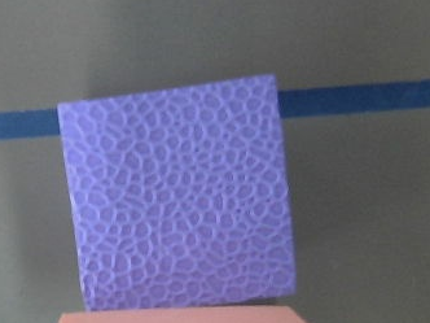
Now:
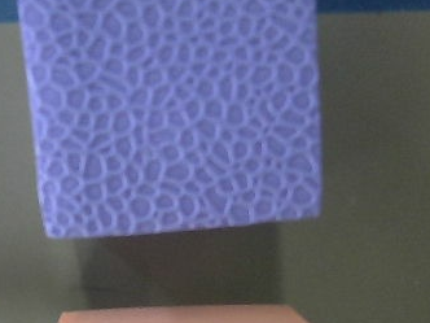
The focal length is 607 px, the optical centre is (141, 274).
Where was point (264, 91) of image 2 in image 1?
[247, 203]
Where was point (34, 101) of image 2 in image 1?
[76, 216]
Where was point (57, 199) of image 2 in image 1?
[94, 287]
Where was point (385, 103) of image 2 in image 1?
[357, 185]
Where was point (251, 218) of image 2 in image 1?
[243, 297]
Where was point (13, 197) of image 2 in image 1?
[55, 273]
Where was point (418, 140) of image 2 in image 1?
[388, 214]
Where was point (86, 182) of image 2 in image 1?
[116, 274]
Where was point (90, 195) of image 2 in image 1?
[119, 284]
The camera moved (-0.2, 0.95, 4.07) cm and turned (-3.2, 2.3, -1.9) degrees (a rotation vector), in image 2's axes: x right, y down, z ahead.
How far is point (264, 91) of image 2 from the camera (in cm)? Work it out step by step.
Match in image 1: (247, 203)
Lens distortion: small
Without the rotation = (247, 203) rotated by (3.2, -2.3, 1.9) degrees = (226, 172)
Parallax in y = 172 - 91 = 81 px
Pixels from centre = 172 - 274 = -102 px
Depth = (focal length · move down - pixels from centre · move ahead) / parallax = (607 · 0.95 - (-102) · 4.07) / 81 = (576.65 - (-415.14)) / 81 = 991.79 / 81 = 12.2 cm
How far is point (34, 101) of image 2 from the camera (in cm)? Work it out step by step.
Match in image 1: (76, 216)
Lens distortion: small
Without the rotation = (76, 216) rotated by (3.2, -2.3, 1.9) degrees = (53, 179)
Parallax in y = 179 - 101 = 78 px
Pixels from centre = 179 - 274 = -95 px
Depth = (focal length · move down - pixels from centre · move ahead) / parallax = (607 · 0.95 - (-95) · 4.07) / 78 = (576.65 - (-386.65)) / 78 = 963.3 / 78 = 12.3 cm
